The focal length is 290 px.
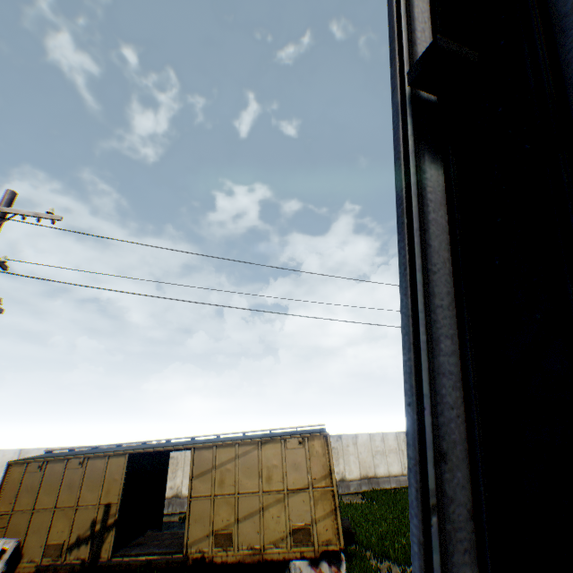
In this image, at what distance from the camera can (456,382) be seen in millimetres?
1542

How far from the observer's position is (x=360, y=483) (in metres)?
20.4

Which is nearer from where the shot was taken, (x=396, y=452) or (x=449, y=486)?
(x=449, y=486)

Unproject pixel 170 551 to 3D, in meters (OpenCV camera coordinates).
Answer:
(-3.82, 8.74, 9.43)

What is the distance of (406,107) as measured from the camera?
1.85 metres

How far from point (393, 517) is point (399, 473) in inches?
335

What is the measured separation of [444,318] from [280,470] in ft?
34.9

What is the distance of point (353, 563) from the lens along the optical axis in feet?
32.3

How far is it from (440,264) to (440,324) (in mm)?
352

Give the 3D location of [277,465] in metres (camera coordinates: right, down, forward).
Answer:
(-0.30, 6.35, 10.19)

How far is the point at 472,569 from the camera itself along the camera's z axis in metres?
1.36

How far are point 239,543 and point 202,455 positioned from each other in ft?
9.68

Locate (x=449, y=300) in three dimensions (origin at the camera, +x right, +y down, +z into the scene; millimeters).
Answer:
(937, 80, 1643)

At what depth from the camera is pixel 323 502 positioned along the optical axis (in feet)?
31.1

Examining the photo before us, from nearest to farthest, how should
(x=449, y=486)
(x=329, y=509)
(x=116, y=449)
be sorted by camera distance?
(x=449, y=486) → (x=329, y=509) → (x=116, y=449)

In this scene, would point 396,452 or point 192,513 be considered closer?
point 192,513

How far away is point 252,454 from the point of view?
1046cm

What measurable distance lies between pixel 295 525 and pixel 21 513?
1023 centimetres

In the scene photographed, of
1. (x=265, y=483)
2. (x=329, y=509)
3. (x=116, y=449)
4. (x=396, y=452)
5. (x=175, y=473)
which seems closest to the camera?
(x=329, y=509)

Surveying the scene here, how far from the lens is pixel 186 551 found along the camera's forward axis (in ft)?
30.7

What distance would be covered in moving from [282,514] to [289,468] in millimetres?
1304

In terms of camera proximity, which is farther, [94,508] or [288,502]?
[94,508]

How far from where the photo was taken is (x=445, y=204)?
178cm
